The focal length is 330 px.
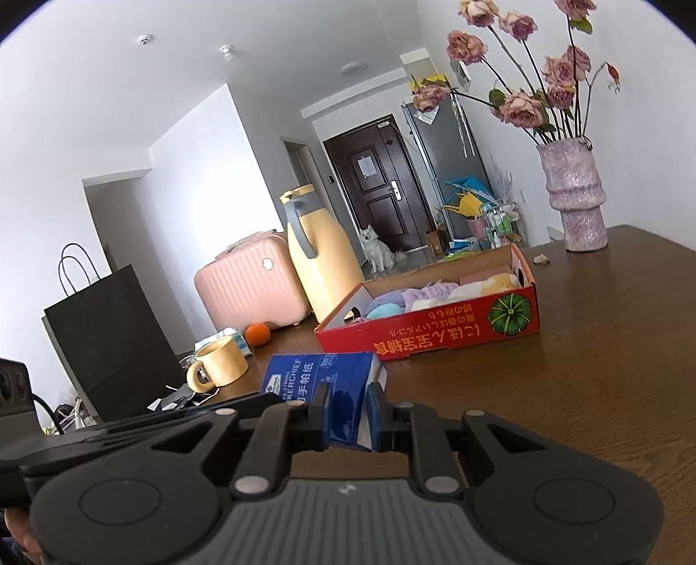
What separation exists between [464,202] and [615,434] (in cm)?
278.3

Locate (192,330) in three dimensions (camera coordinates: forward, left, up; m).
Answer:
(3.820, 2.013, -0.226)

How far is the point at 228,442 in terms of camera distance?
84 mm

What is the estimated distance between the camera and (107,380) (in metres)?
0.537

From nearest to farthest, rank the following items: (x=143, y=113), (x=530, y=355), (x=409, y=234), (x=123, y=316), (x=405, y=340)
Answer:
(x=530, y=355)
(x=405, y=340)
(x=123, y=316)
(x=143, y=113)
(x=409, y=234)

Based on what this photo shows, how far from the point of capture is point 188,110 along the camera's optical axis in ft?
8.734

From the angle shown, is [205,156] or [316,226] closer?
[316,226]

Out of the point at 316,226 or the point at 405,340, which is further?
the point at 316,226

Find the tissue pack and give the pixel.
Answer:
[322,378]

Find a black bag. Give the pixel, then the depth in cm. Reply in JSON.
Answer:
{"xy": [109, 343], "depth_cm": 56.0}

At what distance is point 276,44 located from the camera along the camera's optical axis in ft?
7.008

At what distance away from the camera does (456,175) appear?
9.366 feet

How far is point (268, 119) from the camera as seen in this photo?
3.205 m

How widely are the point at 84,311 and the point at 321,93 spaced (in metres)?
4.474

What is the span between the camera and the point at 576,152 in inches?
18.21

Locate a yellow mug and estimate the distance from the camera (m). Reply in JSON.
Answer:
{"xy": [220, 363], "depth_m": 0.617}

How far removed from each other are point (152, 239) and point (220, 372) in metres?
3.722

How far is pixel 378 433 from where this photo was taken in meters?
0.100

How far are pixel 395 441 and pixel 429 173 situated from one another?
327.8 cm

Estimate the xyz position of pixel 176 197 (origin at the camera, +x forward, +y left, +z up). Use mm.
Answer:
(3135, 1956, 1305)
